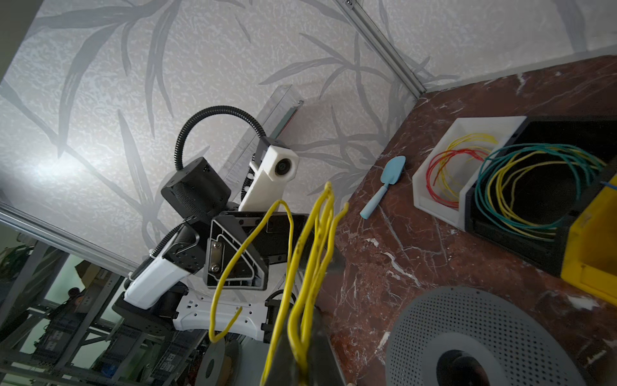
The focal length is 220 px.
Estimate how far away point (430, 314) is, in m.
0.309
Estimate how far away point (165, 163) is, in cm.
66.9
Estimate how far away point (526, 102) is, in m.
0.429
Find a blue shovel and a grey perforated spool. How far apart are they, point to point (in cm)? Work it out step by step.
Blue shovel: at (393, 169), depth ≈ 62.8 cm
Grey perforated spool: at (457, 318), depth ≈ 28.1 cm
Gap across the image ≈ 22.7 cm
Depth gap = 62.8 - 28.1 = 34.7 cm
Straight-line distance = √(gap across the image² + depth gap²) = √(22.7² + 34.7²) = 41.5 cm
